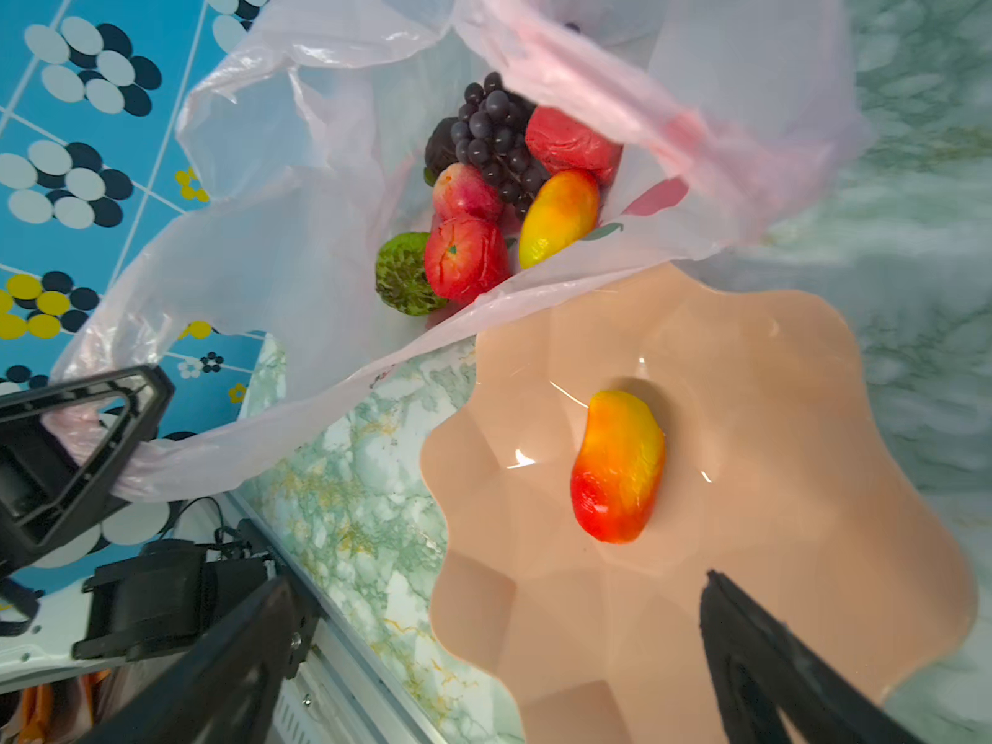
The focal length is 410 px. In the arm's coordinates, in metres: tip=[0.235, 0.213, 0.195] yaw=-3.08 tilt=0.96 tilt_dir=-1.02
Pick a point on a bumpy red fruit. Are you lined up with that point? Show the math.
Bumpy red fruit: pixel (571, 144)
Where the gripper would land if lowered vertically: (668, 551)
Offset right in the image: about -0.019 m
Offset up in the image: about 0.253 m
Image right, in the arm's axes = (cos(yaw), sin(yaw)) = (cos(-3.08), sin(-3.08)) = (-0.998, -0.062)
Image up, in the arm's axes = (-sin(yaw), cos(yaw)) = (0.062, -0.998)
Move = offset right * image right + offset up * image up = -0.019 * (-0.998, -0.062) + 0.253 * (0.062, -0.998) = (0.035, -0.251) m
Goal = tip + move = (0.235, 0.213) + (0.035, -0.251) = (0.270, -0.038) m
Distance to move = sqrt(0.035^2 + (-0.251)^2) = 0.253 m
Lined up (within 0.02 m)? 0.253 >= 0.02, so no
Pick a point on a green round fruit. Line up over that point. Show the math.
Green round fruit: pixel (403, 276)
Where the gripper would land if lowered vertically: (668, 551)
Offset right in the image: about -0.178 m
Offset up in the image: about 0.203 m
Image right, in the arm's axes = (cos(yaw), sin(yaw)) = (cos(-3.08), sin(-3.08)) = (-0.998, -0.062)
Image up, in the arm's axes = (-sin(yaw), cos(yaw)) = (0.062, -0.998)
Move = offset right * image right + offset up * image up = -0.178 * (-0.998, -0.062) + 0.203 * (0.062, -0.998) = (0.190, -0.192) m
Goal = tip + move = (0.235, 0.213) + (0.190, -0.192) = (0.425, 0.021) m
Distance to move = sqrt(0.190^2 + (-0.192)^2) = 0.270 m
Lined up before moving (within 0.02 m)? 0.270 >= 0.02, so no
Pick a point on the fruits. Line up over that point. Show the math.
Fruits: pixel (484, 206)
Where the gripper would land if lowered vertically: (668, 551)
Offset right in the image: about -0.099 m
Offset up in the image: about 0.244 m
Image right, in the arm's axes = (cos(yaw), sin(yaw)) = (cos(-3.08), sin(-3.08)) = (-0.998, -0.062)
Image up, in the arm's axes = (-sin(yaw), cos(yaw)) = (0.062, -0.998)
Move = offset right * image right + offset up * image up = -0.099 * (-0.998, -0.062) + 0.244 * (0.062, -0.998) = (0.114, -0.237) m
Goal = tip + move = (0.235, 0.213) + (0.114, -0.237) = (0.349, -0.024) m
Distance to move = sqrt(0.114^2 + (-0.237)^2) = 0.263 m
Lined up before moving (within 0.02 m)? 0.263 >= 0.02, so no
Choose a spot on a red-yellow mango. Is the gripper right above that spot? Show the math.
Red-yellow mango: pixel (560, 216)
Where the gripper would land if lowered vertically: (668, 551)
Offset right in the image: about -0.033 m
Offset up in the image: about 0.204 m
Image right, in the arm's axes = (cos(yaw), sin(yaw)) = (cos(-3.08), sin(-3.08)) = (-0.998, -0.062)
Image up, in the arm's axes = (-sin(yaw), cos(yaw)) = (0.062, -0.998)
Move = offset right * image right + offset up * image up = -0.033 * (-0.998, -0.062) + 0.204 * (0.062, -0.998) = (0.046, -0.202) m
Goal = tip + move = (0.235, 0.213) + (0.046, -0.202) = (0.281, 0.011) m
Distance to move = sqrt(0.046^2 + (-0.202)^2) = 0.207 m
Lined up (within 0.02 m)? 0.207 >= 0.02, so no
